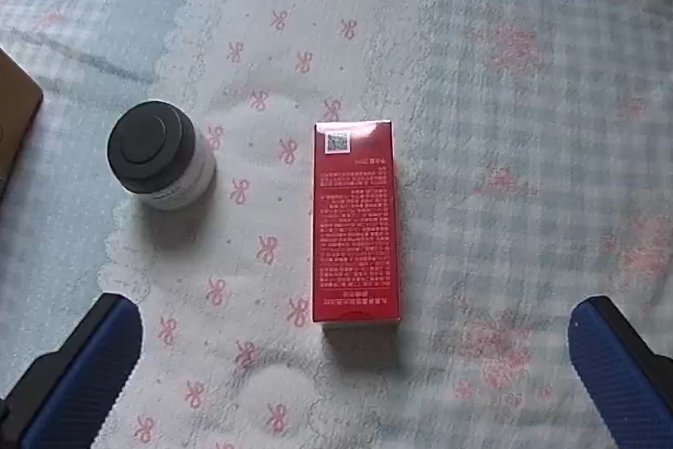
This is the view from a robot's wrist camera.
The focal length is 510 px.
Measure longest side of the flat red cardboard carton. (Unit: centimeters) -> 9.8 cm
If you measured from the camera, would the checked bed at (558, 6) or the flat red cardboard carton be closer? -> The flat red cardboard carton
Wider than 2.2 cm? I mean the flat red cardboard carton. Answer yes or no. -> Yes
